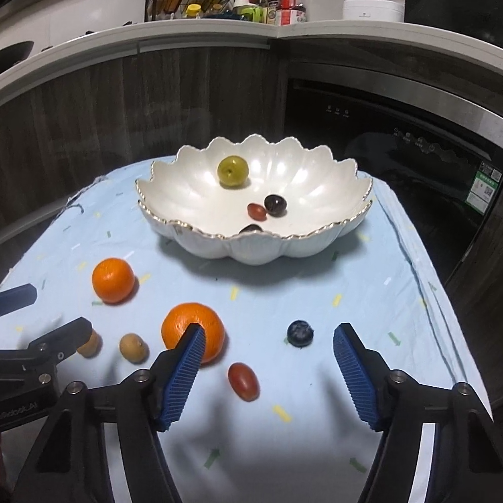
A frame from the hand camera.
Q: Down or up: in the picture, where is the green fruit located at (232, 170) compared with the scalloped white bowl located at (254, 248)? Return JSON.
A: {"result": "up"}
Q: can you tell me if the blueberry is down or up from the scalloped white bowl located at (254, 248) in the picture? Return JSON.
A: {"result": "down"}
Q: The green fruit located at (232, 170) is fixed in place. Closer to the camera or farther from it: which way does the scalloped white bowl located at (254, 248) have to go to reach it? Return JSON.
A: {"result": "farther"}
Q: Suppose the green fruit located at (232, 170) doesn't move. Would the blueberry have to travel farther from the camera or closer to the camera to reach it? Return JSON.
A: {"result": "farther"}
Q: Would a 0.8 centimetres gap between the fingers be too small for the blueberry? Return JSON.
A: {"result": true}
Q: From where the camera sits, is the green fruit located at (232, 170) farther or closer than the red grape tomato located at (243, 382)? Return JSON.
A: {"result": "farther"}
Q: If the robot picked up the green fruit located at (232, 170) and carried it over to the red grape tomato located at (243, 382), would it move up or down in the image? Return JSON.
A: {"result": "down"}
